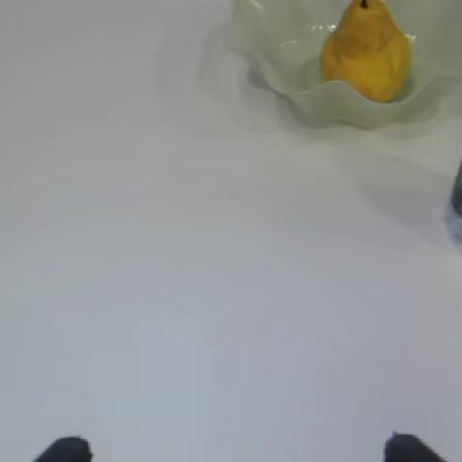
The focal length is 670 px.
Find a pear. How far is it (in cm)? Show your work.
Position in the image: (366, 54)
Edges: (334, 31), (409, 64)
Apparent span = √((409 − 334)² + (64 − 31)²) = 82 px
True span ≈ 6.1 cm
Distance from the camera = focal length × true span / apparent span = 670 × 6.1 / 82 = 49.8 cm
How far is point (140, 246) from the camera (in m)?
0.441
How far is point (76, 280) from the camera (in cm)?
42.5
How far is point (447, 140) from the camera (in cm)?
49.4
